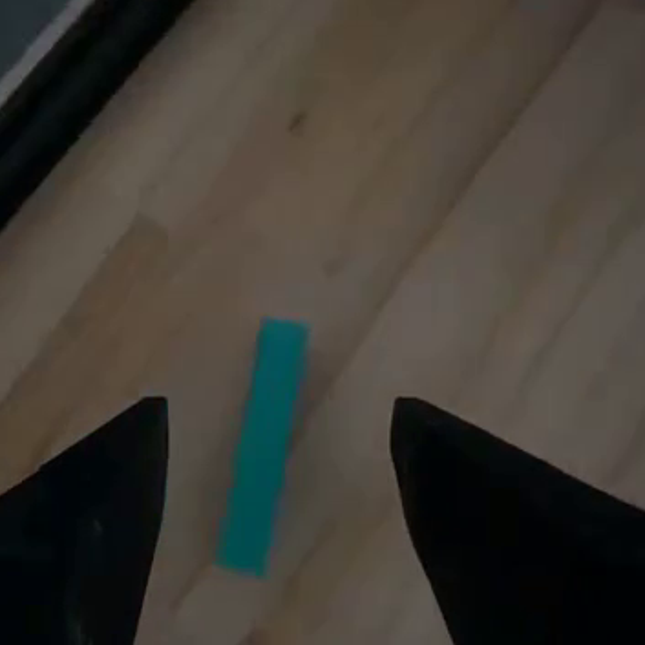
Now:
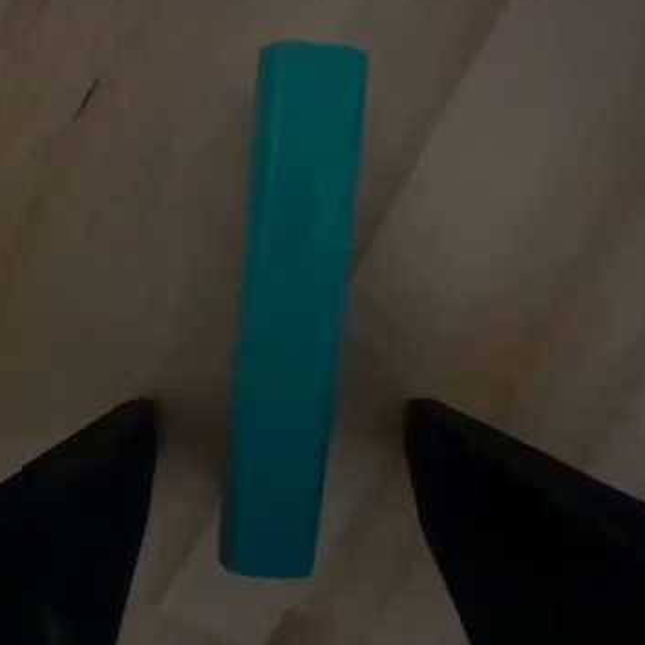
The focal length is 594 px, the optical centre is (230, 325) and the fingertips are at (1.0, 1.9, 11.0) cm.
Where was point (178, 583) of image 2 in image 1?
[187, 600]
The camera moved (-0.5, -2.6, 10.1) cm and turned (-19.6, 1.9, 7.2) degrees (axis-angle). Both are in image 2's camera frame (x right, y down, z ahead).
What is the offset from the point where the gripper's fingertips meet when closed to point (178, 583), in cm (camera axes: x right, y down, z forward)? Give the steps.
Same point in image 1: (187, 600)
Lens distortion: small
With the camera's turn undone = (187, 600) rotated by (19.6, -1.9, -7.2) degrees = (191, 384)
Shift in y = 384 - 583 = -199 px
Pixels from centre = 384 - 325 = 59 px
Depth = (focal length · move down - pixels from centre · move ahead) / shift = (594 · (-2.6) - 59 · 10.1) / (-199) = (-1544.4 - 595.9) / (-199) = -2140.3 / (-199) = 10.8 cm
Right of the camera = (x - centre x) · depth / focal length = (178 - 230) · 10.8 / 594 = -0.9 cm
Down from the camera = (y - centre y) · depth / focal length = (583 - 325) · 10.8 / 594 = 4.7 cm
From the fingertips = (right, down, depth) - fingertips = (-0.9, 4.7, 10.8) - (1.0, 1.9, 11.0) = (-1.9, 2.8, -0.2) cm
Between the fingers? no
